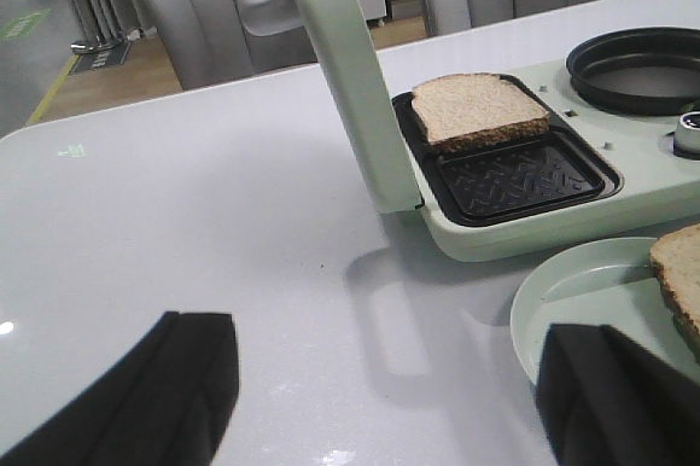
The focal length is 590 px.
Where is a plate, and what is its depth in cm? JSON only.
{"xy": [596, 283], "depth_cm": 43.3}
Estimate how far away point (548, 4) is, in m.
1.36
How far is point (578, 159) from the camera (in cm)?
47.3
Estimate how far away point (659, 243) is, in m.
0.41
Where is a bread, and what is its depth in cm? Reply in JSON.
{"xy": [465, 111], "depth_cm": 53.8}
